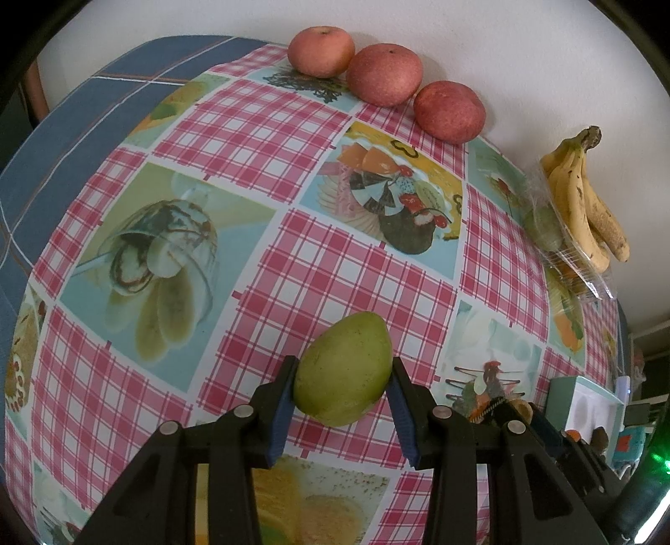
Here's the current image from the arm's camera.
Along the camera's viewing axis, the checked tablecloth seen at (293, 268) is 5.5 in out.
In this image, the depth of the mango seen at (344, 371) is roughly 3.6 in.
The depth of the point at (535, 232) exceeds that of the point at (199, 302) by 3.3 in.
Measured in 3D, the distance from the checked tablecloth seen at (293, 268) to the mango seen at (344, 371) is 2.7 in.
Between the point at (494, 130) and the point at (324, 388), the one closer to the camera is the point at (324, 388).
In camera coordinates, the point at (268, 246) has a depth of 5.5 in.
